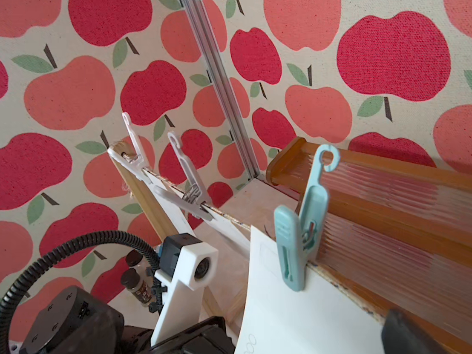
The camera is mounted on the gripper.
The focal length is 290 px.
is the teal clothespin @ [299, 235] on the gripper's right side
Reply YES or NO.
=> YES.
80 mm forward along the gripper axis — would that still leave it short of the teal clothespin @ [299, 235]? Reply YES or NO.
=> NO.
